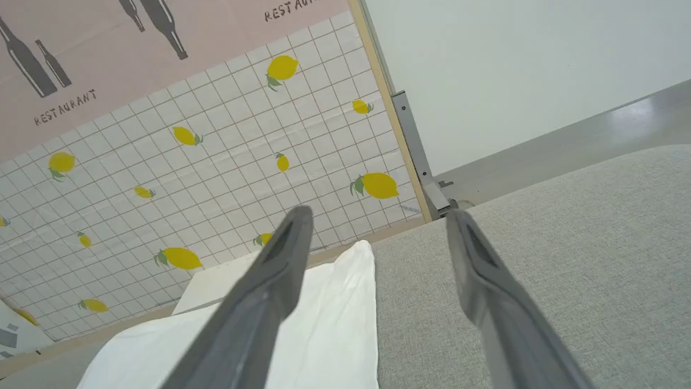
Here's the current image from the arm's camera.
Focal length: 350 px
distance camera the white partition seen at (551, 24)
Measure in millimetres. Roughly 880 mm from the viewpoint.
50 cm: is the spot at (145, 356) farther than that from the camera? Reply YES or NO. NO
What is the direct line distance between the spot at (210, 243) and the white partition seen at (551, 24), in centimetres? My estimate is 110.5 cm.
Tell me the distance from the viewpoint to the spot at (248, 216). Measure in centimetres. The camera is 93.5 cm from the spot at (248, 216).
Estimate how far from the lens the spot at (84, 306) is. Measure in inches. Roughly 42.4 in.
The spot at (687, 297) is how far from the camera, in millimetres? Roughly 212 mm.
